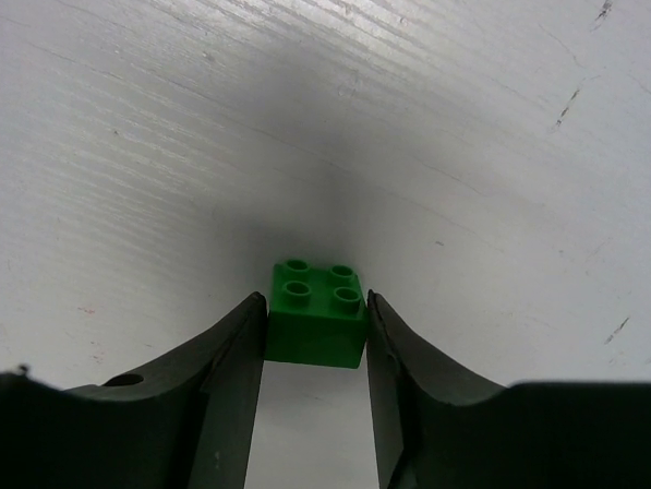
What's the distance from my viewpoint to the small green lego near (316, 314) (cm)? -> Somewhere near 13.0 centimetres.
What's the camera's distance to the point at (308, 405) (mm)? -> Roughly 186 millimetres from the viewpoint.
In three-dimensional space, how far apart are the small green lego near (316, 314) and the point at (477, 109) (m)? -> I get 0.085 metres.
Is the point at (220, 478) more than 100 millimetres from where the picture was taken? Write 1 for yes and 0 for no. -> 0
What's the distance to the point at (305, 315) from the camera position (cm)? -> 12.9 centimetres.
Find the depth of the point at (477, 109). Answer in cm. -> Estimated at 14.0 centimetres.
